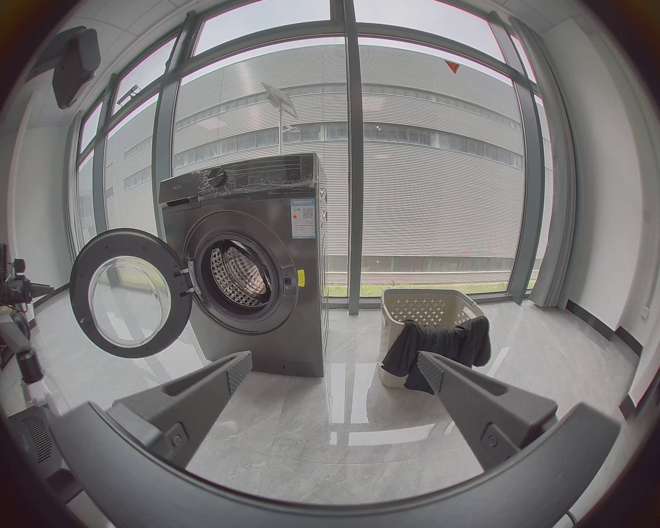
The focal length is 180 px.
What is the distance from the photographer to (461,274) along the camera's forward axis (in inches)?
46.58

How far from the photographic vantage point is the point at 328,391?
0.629 meters

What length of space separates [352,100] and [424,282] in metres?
1.255

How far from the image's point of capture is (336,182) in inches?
40.47

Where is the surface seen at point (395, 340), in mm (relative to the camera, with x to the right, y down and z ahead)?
(210, 243, 526)

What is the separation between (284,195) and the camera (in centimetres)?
45.3

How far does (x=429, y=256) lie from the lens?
1.157m

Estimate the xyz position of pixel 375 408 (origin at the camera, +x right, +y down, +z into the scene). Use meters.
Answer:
(0.170, 0.536, 0.543)

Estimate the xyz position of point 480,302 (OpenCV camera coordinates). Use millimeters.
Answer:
(1211, 309, 1160)

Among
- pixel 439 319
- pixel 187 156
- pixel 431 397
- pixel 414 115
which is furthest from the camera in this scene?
pixel 187 156

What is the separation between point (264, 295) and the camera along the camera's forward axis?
2.084 feet

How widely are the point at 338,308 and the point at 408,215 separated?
0.788m

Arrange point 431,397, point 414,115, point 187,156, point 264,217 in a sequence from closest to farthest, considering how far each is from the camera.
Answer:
point 264,217, point 431,397, point 414,115, point 187,156

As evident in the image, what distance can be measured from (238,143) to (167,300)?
1063 millimetres

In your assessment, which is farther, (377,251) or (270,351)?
(377,251)

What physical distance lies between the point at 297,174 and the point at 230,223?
0.826 ft

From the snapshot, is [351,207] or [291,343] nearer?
[291,343]

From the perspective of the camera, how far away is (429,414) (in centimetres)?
48.3

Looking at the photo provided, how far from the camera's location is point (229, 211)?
47.5cm

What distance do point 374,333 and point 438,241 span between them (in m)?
0.760

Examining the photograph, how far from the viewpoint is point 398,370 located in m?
0.505

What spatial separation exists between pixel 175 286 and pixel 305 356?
1.762 feet

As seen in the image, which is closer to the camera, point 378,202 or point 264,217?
point 264,217
